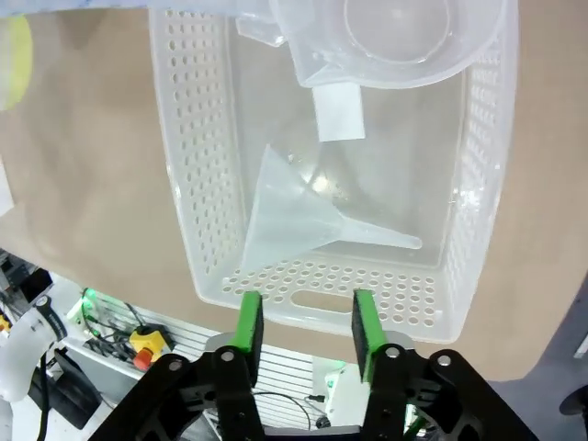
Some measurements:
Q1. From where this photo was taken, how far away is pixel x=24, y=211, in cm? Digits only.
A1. 47.6

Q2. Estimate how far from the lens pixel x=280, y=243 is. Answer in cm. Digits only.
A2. 31.8

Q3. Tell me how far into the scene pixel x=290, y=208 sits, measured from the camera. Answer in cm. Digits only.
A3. 29.7

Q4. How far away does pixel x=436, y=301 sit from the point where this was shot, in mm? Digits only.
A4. 242

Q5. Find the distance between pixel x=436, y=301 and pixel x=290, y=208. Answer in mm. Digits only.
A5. 149

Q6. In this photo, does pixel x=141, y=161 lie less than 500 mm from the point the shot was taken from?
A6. yes

